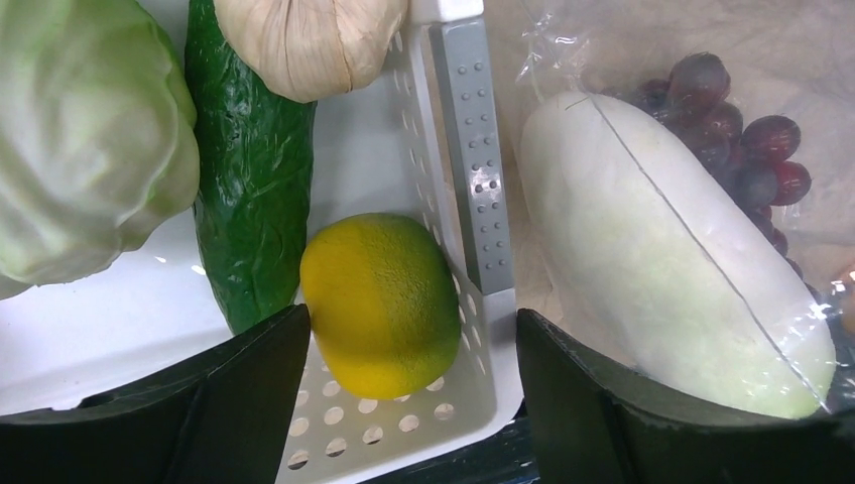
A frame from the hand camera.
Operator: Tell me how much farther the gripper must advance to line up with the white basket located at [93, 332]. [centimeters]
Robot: Looking down the gripper's axis, the fingertips are behind the white basket located at [93, 332] by 2 centimeters.
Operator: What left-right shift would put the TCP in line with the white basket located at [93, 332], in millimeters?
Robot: To be in line with the white basket located at [93, 332], the fingertips should slide 147 millimeters to the left.
